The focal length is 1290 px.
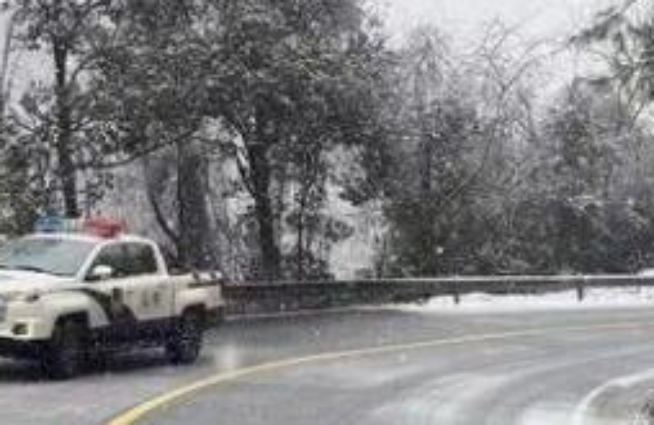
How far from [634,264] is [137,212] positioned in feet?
58.6

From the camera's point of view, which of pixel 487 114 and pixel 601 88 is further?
pixel 487 114

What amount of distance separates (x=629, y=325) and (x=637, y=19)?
9.14m

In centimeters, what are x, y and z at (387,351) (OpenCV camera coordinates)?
(93, 215, 1979)

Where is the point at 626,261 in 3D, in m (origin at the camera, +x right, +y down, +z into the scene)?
(10.17, 1.68, 43.76)

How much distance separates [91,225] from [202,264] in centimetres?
1961

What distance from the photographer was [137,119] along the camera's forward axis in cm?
2916

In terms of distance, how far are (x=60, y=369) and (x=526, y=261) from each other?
28752mm

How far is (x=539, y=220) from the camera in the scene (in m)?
42.1

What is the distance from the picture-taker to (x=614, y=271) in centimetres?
4348

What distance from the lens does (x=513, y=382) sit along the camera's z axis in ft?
53.9

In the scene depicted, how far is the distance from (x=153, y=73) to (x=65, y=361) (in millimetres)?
15113

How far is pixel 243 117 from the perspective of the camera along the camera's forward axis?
3174cm

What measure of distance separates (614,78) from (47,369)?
985cm

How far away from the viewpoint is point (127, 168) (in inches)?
1669

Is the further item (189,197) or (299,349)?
(189,197)

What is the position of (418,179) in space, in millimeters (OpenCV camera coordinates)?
(2671, -963, 37862)

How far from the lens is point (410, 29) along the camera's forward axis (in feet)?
146

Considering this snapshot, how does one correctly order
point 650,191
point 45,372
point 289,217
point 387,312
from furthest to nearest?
point 650,191
point 289,217
point 387,312
point 45,372

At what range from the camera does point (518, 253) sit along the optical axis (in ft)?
136

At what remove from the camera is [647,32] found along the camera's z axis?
19.5 m

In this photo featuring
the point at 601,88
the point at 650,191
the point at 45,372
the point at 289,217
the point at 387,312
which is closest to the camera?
the point at 45,372

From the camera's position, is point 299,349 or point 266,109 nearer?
point 299,349
